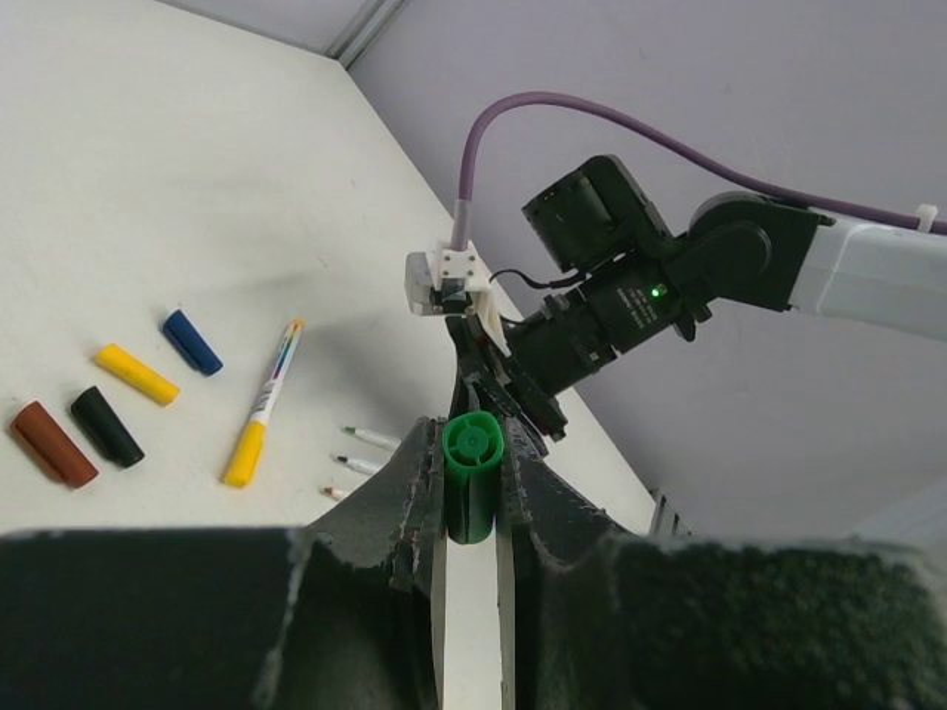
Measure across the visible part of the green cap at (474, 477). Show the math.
Physical size ≈ 3.0 cm
Opposite edges: (471, 412), (477, 542)
Size in the image = √((477 - 471)² + (542 - 412)²) = 130 px
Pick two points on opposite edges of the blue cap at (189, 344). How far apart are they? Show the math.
Physical size ≈ 4.1 cm
Opposite edges: (168, 317), (212, 374)
Size in the image = √((212 - 168)² + (374 - 317)²) = 72 px
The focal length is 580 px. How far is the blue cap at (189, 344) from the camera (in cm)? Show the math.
Depth = focal length · physical size / size in the image = 580 · 4.1 / 72 = 33.0 cm
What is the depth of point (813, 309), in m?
0.332
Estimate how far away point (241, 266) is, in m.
0.410
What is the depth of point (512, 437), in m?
0.125
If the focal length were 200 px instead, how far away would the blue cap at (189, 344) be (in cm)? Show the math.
Depth = focal length · physical size / size in the image = 200 · 4.1 / 72 = 11.4 cm
